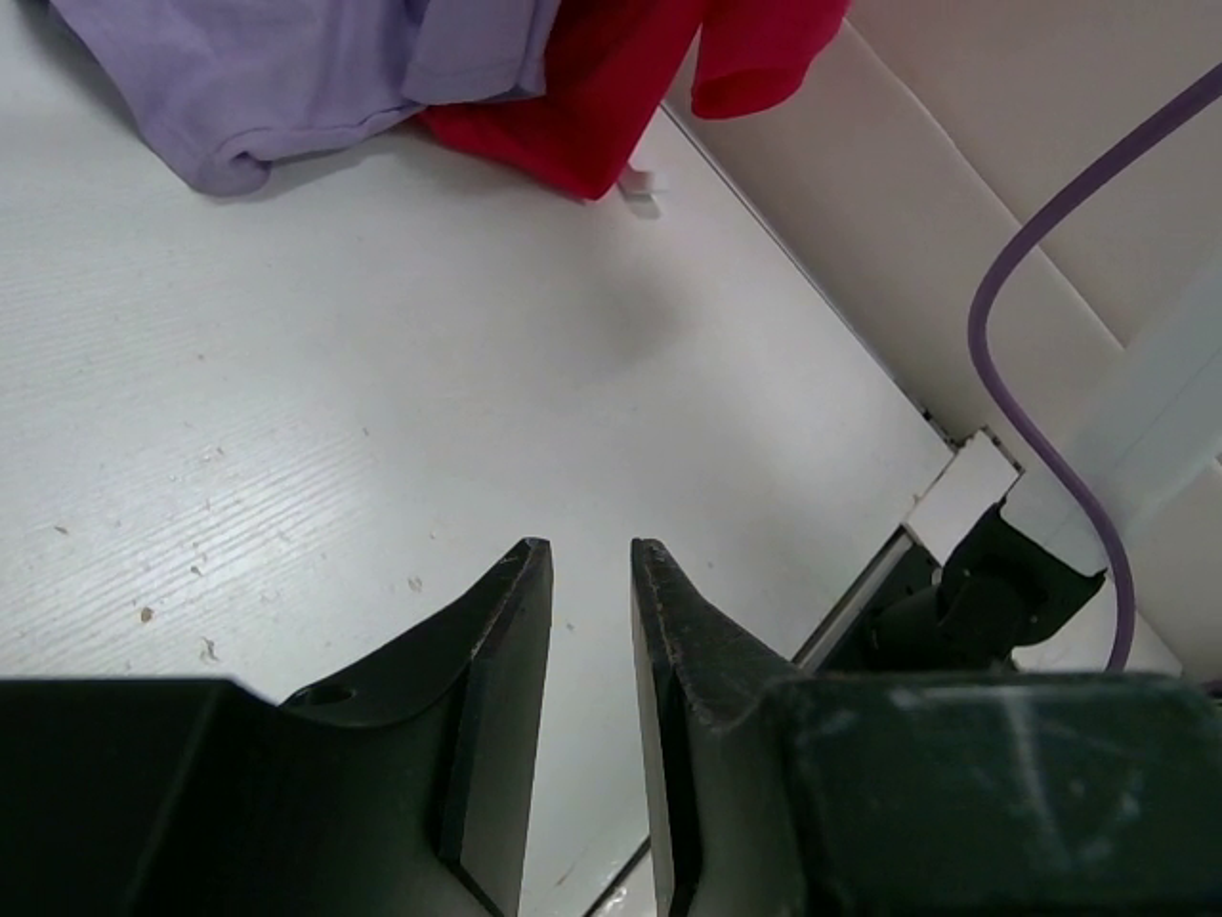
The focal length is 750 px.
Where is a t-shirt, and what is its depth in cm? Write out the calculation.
Location: (235, 86)
Edges: (125, 97), (527, 97)
Size in pixels = 527 - 125 = 402 px
Actual size ≈ 23.6 cm
Distance from the camera = focal length × actual size / size in pixels = 750 × 23.6 / 402 = 44.0 cm
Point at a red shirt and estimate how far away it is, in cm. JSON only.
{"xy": [617, 52], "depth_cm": 50.2}
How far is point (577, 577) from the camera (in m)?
0.399
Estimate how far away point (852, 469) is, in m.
0.567
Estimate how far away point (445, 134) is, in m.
0.492
